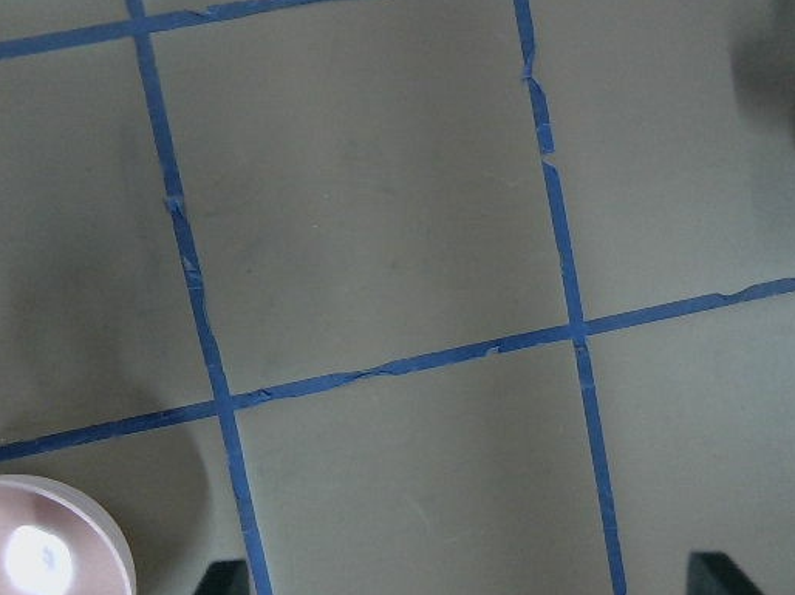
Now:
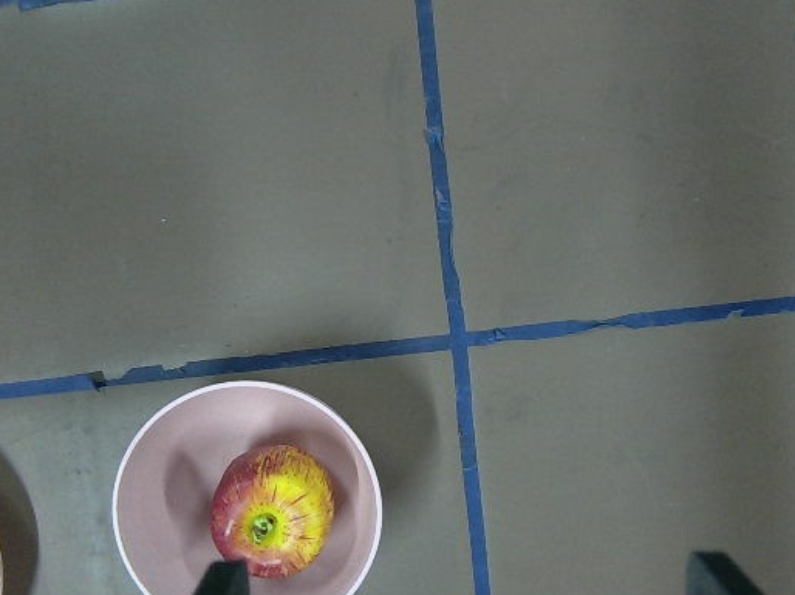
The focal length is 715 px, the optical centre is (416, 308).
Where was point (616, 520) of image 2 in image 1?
[401, 562]
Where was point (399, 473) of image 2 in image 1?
[179, 544]
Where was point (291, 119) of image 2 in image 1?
[23, 199]
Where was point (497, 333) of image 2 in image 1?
[261, 393]
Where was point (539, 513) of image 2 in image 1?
[325, 566]
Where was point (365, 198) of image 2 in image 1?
[110, 272]
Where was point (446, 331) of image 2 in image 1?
[210, 397]
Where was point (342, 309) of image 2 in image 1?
[99, 387]
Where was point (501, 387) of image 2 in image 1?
[273, 446]
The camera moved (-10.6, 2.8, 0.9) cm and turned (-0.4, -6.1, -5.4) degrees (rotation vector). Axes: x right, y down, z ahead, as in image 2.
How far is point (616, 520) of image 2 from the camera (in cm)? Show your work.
Same point in image 1: (401, 562)
Lens distortion: small
With the camera's turn undone = (401, 562) rotated by (0.4, 6.1, 5.4) degrees = (453, 558)
Shift in x = 453 − 616 = -163 px
Pixels from centre = 453 − 416 = 37 px
Depth = (focal length × move right − pixels from centre × move ahead) ÷ shift = (715 × (-10.6) − 37 × 0.9) ÷ (-163) = (-7579 − 33.3) ÷ (-163) = -7612.3 ÷ (-163) = 46.7 cm
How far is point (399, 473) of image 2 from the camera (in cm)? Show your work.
Same point in image 1: (179, 544)
Lens distortion: small
With the camera's turn undone = (179, 544) rotated by (0.4, 6.1, 5.4) degrees = (241, 512)
Shift in x = 241 − 399 = -158 px
Pixels from centre = 241 − 416 = -175 px
Depth = (focal length × move right − pixels from centre × move ahead) ÷ shift = (715 × (-10.6) − (-175) × 0.9) ÷ (-158) = (-7579 − (-157.5)) ÷ (-158) = -7421.5 ÷ (-158) = 47.0 cm
